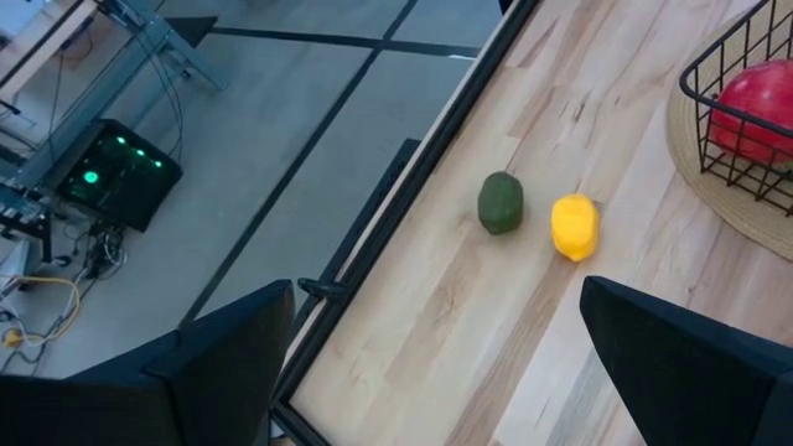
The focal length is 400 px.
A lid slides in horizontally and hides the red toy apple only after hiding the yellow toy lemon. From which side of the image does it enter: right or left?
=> left
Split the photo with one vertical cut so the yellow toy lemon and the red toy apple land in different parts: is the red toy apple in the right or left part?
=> right
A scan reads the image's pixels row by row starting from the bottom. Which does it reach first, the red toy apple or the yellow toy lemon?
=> the yellow toy lemon
